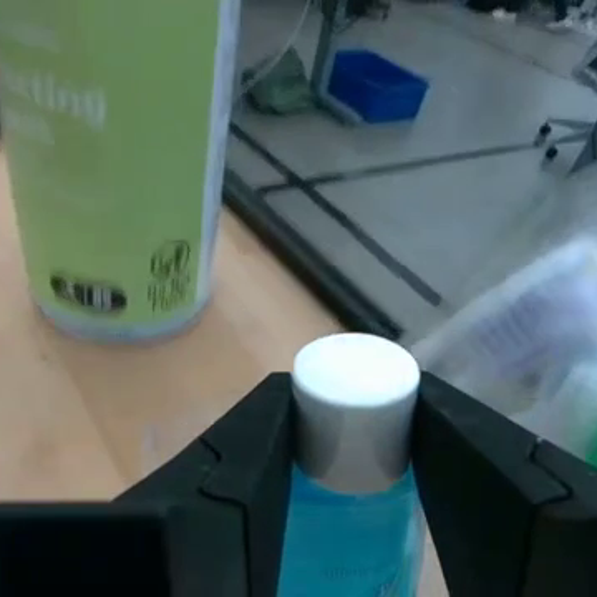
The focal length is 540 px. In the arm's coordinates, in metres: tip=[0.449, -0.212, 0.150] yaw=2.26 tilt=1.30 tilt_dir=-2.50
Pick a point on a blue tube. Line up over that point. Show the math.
Blue tube: pixel (347, 456)
Spot straight below the gripper: (349, 393)
Error right in the image ≈ -0.003 m
Error up in the image ≈ -0.019 m
Image right, in the arm's axes = (cos(yaw), sin(yaw)) = (cos(2.26), sin(2.26)) = (-0.636, 0.772)
Image up, in the arm's axes = (-sin(yaw), cos(yaw)) = (-0.772, -0.636)
Move = error right × image right + error up × image up = -0.003 × (-0.636, 0.772) + (-0.019) × (-0.772, -0.636) = (0.017, 0.010) m
Target = tip + move = (0.449, -0.212) + (0.017, 0.010) = (0.466, -0.202) m
Distance to move = √(0.017² + 0.010²) = 0.01972 m
Lined up before moving (within 0.02 m)? 0.01972 < 0.02, so yes
